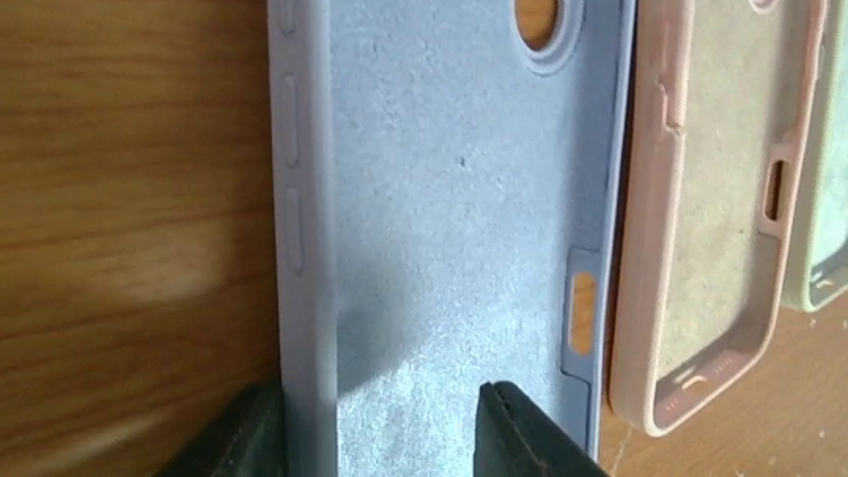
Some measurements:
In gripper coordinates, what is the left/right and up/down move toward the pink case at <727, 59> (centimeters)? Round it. 9 centimeters right, 4 centimeters up.
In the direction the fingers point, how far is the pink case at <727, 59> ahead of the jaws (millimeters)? 90 millimeters.
